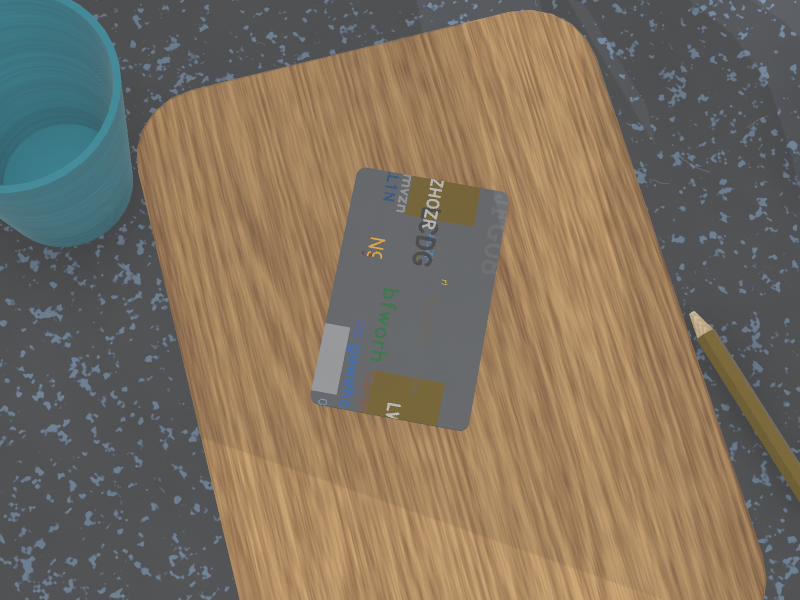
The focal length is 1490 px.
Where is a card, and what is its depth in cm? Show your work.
Pixel: (411, 299)
Endpoints: (388, 417), (432, 179)
Span in the image = sqrt((432 - 388)**2 + (417 - 179)**2) = 242 px
True span ~ 8.6 cm
Depth = focal length * true span / span in the image = 1490 * 8.6 / 242 = 53.0 cm
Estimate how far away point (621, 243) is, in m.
0.516
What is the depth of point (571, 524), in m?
0.489
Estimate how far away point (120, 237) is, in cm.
66.9
